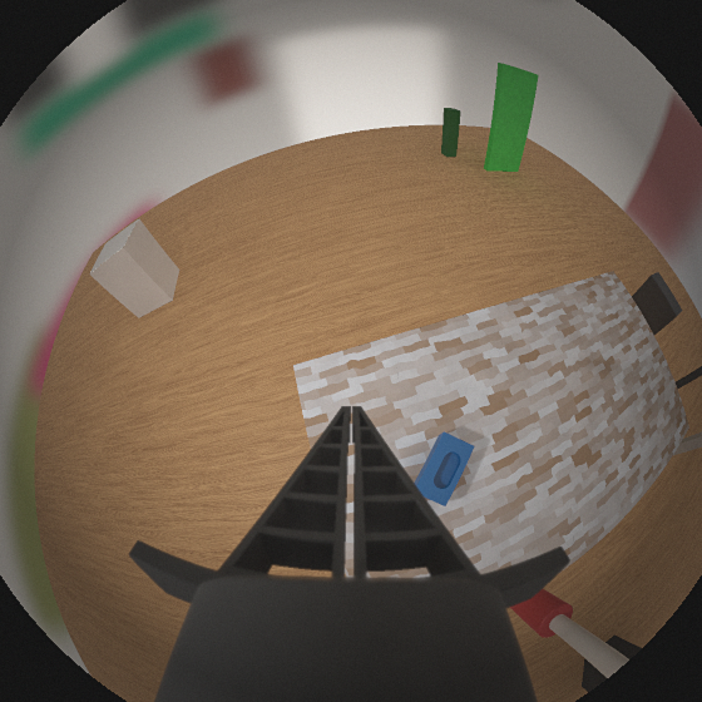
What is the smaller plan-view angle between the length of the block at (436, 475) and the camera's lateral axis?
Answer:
60 deg
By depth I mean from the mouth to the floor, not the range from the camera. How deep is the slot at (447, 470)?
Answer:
1.6 centimetres
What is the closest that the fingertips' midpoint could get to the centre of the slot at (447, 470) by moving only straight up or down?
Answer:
12.6 centimetres
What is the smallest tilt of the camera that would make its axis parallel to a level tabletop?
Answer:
63 deg
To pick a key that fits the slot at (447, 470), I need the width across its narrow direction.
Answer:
3.0 centimetres
